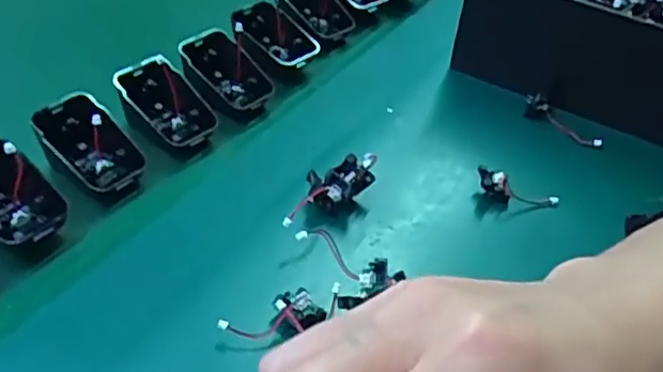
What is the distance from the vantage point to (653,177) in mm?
465

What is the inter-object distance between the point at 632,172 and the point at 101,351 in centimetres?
36.3

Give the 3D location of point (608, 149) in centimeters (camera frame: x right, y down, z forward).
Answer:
(19.9, -2.6, 48.3)

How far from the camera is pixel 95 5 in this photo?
109.3cm

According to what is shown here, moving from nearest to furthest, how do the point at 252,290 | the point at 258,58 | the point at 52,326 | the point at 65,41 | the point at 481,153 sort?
1. the point at 52,326
2. the point at 252,290
3. the point at 481,153
4. the point at 258,58
5. the point at 65,41

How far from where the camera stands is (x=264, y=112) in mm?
514

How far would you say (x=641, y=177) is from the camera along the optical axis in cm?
46.6

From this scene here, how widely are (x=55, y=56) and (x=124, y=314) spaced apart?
3.014 feet

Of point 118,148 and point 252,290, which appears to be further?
point 118,148

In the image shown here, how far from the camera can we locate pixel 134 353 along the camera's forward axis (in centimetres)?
33.3

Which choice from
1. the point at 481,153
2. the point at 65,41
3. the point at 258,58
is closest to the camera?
the point at 481,153

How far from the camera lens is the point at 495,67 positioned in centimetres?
54.4

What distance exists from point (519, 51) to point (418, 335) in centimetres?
39.4

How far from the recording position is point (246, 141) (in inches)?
18.70

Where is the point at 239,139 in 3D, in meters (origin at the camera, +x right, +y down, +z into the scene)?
(-0.066, -0.033, 0.478)

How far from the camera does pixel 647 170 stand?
1.562 ft

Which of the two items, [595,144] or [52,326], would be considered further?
[595,144]

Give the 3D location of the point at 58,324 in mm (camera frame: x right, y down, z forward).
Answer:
(-139, 70, 342)

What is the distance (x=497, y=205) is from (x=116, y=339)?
243mm

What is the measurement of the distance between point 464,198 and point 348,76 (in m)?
0.17

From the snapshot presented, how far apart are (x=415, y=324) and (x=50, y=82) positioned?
114.1cm

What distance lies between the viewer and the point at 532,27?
49.3 cm

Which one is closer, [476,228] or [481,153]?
[476,228]
